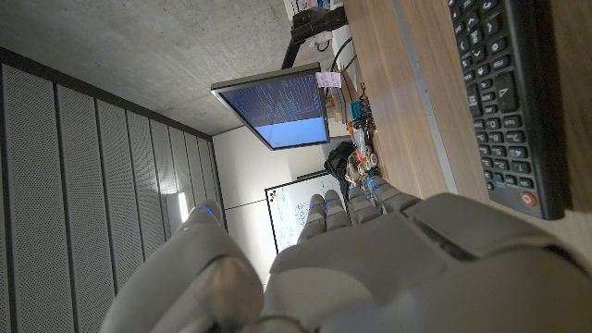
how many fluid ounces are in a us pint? there are 16 us fluid ounces in a us pint.
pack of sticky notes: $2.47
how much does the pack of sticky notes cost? the pack of sticky notes costs $2.47.
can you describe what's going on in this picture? it's a sideways view of an office-like room, with a grey robot hand reaching into the frame. there's a wooden desk with a lit monitor on an arm, a black device with lots of keys and some clutter. a whiteboard with writing on it is in the background.
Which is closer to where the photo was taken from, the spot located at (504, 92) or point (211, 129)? the spot located at (504, 92)
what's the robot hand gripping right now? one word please nothing
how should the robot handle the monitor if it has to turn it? hold the frame edges gently, avoid the screen
